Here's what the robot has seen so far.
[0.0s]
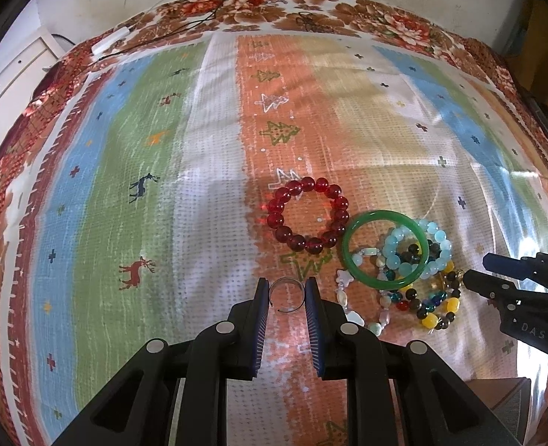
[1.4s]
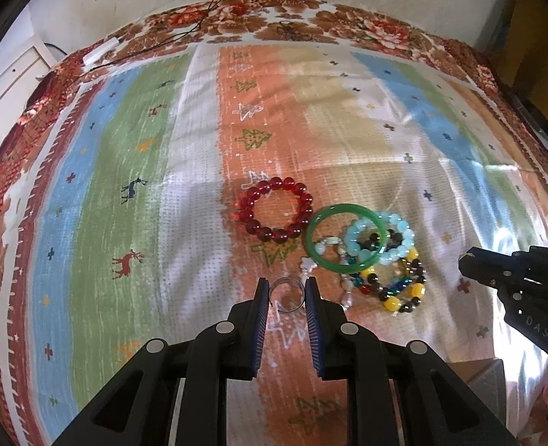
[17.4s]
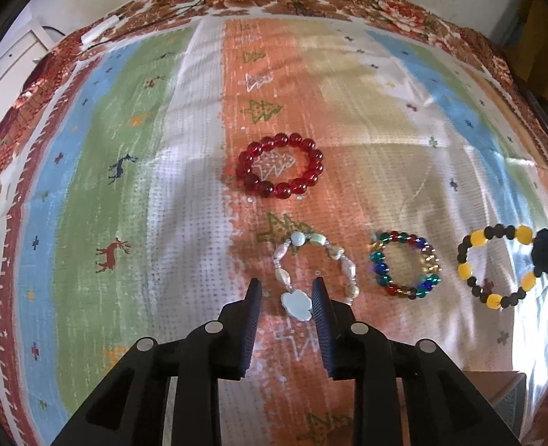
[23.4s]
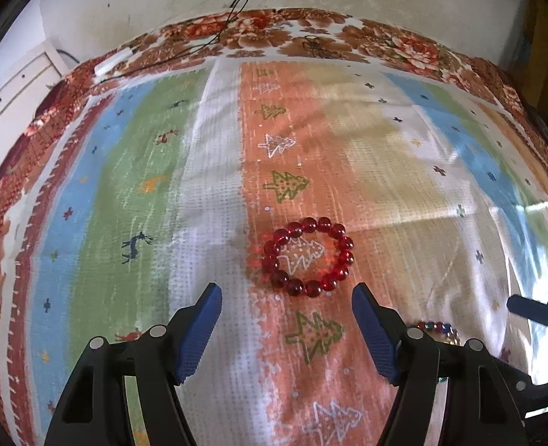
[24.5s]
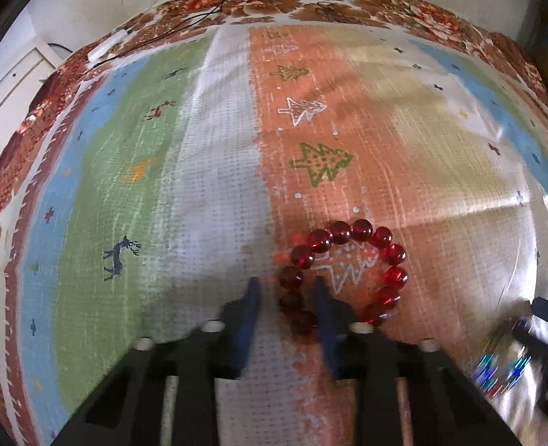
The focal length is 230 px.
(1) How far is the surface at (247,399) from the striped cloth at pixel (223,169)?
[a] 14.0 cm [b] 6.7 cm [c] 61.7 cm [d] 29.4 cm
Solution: [a]
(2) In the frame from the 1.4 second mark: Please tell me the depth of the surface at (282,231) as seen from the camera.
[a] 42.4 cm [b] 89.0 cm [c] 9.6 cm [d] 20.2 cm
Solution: [d]
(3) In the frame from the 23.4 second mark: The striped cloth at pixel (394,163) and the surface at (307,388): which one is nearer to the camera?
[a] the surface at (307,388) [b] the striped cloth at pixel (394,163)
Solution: [a]
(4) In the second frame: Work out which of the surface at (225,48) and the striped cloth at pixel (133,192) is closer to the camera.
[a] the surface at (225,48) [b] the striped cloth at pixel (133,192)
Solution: [b]
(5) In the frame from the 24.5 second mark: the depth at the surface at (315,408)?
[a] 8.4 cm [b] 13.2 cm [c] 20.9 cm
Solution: [a]
